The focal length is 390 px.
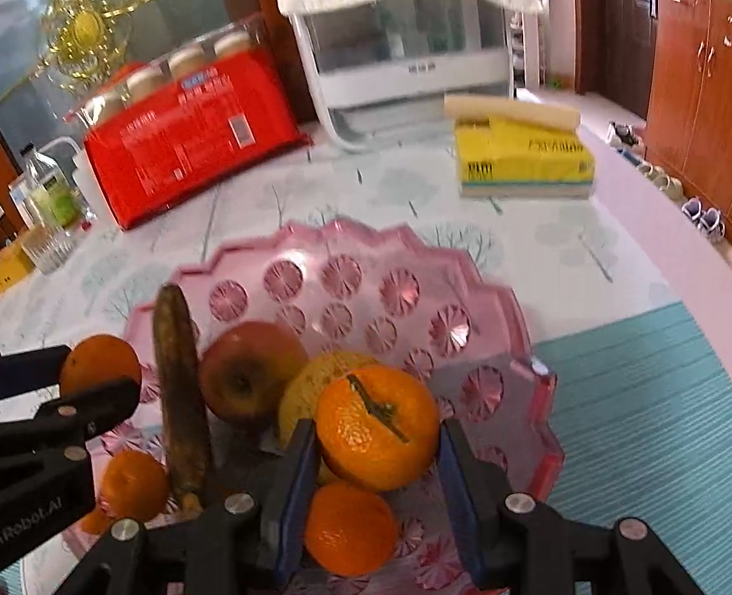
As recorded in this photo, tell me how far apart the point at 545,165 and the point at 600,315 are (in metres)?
0.155

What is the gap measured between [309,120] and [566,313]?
20.19 inches

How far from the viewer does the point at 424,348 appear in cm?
22.4

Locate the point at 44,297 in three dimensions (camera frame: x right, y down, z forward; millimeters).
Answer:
(-486, -11, 441)

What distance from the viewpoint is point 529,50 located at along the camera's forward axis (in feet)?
7.806

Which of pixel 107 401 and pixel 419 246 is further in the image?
pixel 419 246

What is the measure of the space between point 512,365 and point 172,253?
38.9 centimetres

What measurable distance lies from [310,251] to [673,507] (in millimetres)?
288

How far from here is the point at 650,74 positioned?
69.70 inches

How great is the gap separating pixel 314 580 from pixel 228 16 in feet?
2.415

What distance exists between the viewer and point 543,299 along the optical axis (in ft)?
0.882

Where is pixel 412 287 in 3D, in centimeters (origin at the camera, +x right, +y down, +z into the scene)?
(2.8, -0.6, 23.6)

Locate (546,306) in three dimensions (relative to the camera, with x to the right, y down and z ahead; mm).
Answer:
(132, 5, 264)

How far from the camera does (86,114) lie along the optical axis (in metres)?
0.400

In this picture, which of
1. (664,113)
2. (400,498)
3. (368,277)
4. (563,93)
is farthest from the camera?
(563,93)

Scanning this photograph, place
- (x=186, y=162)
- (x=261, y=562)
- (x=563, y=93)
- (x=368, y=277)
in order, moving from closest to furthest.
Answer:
(x=261, y=562) < (x=368, y=277) < (x=186, y=162) < (x=563, y=93)

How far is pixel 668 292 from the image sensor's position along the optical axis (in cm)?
24.6

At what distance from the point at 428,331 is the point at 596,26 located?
326.4 centimetres

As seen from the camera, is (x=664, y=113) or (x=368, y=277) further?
(x=664, y=113)

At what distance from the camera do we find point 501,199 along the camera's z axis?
1.177 feet

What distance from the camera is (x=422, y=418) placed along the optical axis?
104 mm

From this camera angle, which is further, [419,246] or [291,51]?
[291,51]

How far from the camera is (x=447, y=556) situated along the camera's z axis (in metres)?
0.132
